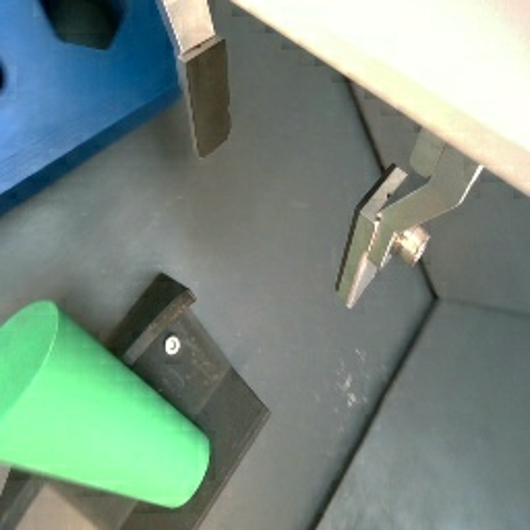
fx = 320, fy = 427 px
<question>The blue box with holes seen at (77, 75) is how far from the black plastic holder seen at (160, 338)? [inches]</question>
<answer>The distance of the black plastic holder seen at (160, 338) from the blue box with holes seen at (77, 75) is about 5.1 inches.</answer>
